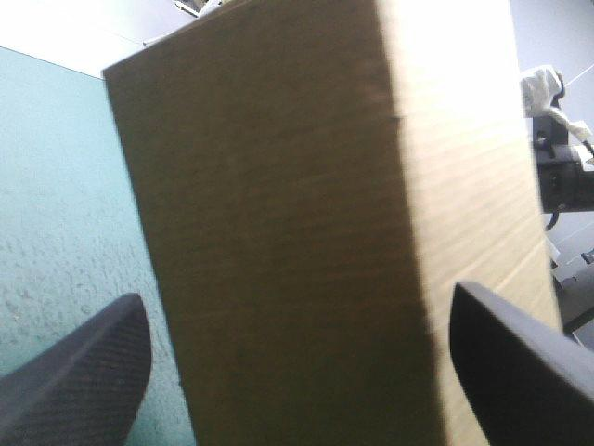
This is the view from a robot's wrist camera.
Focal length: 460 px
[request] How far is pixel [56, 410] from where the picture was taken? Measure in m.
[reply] 0.077 m.
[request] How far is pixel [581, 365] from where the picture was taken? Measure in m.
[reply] 0.077 m.
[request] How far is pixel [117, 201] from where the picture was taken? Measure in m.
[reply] 0.518 m.
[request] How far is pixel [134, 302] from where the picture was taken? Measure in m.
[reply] 0.109 m.
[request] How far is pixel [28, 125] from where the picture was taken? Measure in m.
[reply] 0.491 m.
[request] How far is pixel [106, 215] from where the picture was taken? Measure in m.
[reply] 0.490 m.
